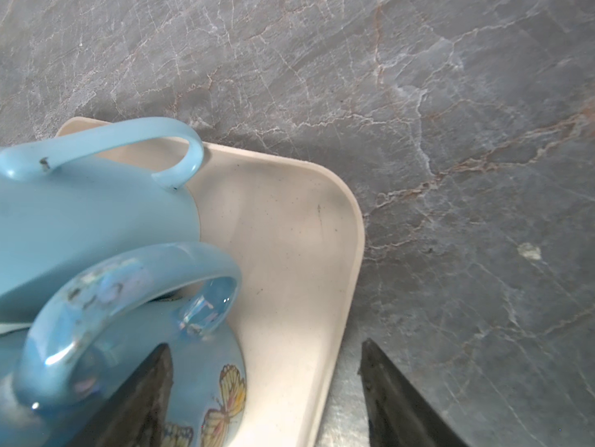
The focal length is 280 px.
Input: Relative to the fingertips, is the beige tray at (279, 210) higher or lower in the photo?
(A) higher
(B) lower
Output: (A) higher
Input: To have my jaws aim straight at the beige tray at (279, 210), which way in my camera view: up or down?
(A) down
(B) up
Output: (B) up
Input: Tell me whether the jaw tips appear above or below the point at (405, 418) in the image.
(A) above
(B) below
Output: (A) above
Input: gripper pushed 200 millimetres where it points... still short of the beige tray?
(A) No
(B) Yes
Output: (A) No
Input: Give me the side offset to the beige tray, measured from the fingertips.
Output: 9 millimetres to the right
